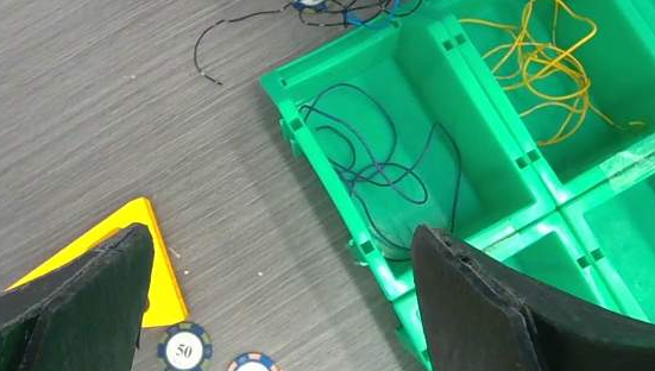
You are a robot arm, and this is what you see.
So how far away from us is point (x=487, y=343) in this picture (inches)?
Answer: 3.9 in
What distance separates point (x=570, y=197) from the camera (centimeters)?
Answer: 32.6 cm
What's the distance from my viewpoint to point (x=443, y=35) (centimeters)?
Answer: 33.7 cm
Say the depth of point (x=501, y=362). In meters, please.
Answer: 0.093 m
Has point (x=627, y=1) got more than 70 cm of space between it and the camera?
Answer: no
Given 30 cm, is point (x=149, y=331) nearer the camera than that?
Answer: no
